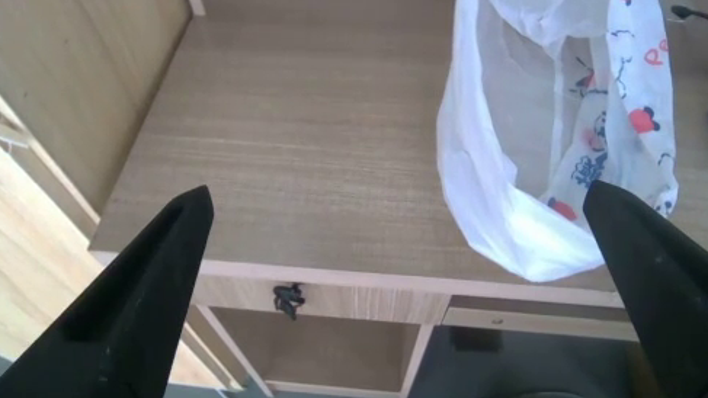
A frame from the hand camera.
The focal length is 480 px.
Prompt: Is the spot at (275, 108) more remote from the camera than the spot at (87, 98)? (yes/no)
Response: Yes.

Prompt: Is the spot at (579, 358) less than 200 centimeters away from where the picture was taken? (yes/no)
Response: Yes.

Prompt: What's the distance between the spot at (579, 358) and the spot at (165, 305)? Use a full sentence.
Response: distance from the spot at (579, 358) to the spot at (165, 305) is roughly 111.4 centimeters

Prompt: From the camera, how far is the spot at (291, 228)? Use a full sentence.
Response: From where the picture was taken, the spot at (291, 228) is about 40.5 centimeters away.

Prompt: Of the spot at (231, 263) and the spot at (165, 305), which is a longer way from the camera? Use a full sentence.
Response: Between the spot at (231, 263) and the spot at (165, 305), the more distant from the lens is the spot at (231, 263).

